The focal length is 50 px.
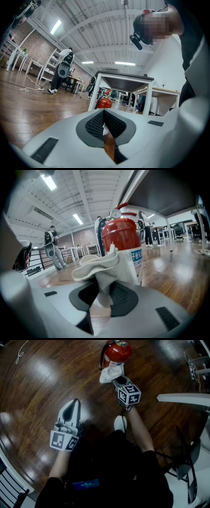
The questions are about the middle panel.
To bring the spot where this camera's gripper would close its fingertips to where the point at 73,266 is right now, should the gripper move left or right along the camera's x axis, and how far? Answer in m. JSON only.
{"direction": "left", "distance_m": 0.989}

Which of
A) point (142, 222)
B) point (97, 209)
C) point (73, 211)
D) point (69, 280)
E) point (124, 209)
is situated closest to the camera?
point (124, 209)

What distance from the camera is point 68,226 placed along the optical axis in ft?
10.348

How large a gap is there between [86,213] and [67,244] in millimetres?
3110

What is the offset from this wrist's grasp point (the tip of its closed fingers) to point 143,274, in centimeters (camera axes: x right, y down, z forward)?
(39.3, 15.9, 28.3)

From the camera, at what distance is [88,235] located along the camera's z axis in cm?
404.8

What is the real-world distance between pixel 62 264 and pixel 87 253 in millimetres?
2713

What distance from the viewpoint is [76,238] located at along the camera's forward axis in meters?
3.944

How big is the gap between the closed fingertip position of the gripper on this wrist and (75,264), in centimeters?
191.7

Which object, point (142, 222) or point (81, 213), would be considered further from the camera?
point (81, 213)

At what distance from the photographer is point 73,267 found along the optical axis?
123.6 centimetres

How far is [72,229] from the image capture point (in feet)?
12.376

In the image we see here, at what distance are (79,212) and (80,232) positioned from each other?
169.7 cm

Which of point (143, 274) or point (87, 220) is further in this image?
point (87, 220)

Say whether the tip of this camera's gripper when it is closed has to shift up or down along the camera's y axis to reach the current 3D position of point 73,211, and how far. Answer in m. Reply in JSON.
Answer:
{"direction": "up", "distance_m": 2.616}

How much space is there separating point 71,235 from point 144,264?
16.559 ft

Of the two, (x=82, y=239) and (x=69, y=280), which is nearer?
(x=69, y=280)

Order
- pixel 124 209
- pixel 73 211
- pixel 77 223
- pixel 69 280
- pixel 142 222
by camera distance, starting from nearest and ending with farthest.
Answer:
pixel 124 209 < pixel 69 280 < pixel 142 222 < pixel 73 211 < pixel 77 223

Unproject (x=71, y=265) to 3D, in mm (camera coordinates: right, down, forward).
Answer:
(-1181, 442, 1561)

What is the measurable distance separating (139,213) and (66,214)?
3937mm

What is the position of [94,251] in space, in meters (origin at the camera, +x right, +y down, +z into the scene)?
(-0.828, -0.155, 4.203)

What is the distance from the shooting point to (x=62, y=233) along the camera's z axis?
143.61 inches

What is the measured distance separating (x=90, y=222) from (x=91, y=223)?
0.228m

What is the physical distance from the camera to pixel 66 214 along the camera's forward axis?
2176mm

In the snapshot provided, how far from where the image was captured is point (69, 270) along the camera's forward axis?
41.66 inches

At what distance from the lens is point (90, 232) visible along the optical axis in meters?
4.011

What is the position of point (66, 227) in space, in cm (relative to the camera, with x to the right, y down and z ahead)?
(-329.6, -223.7, 331.9)
